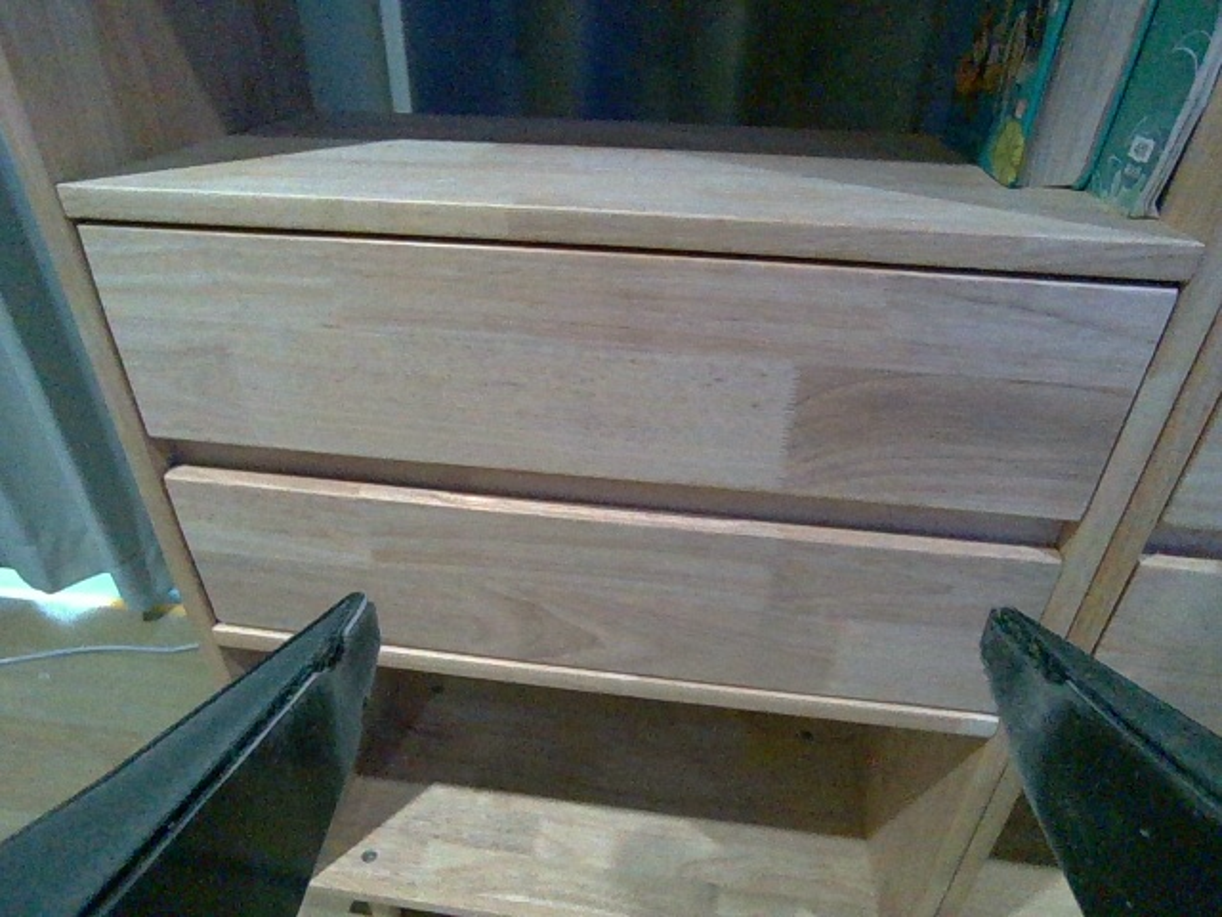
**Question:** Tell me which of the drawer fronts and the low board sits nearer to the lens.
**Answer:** the drawer fronts

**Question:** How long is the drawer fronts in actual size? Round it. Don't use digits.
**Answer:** fifty-five centimetres

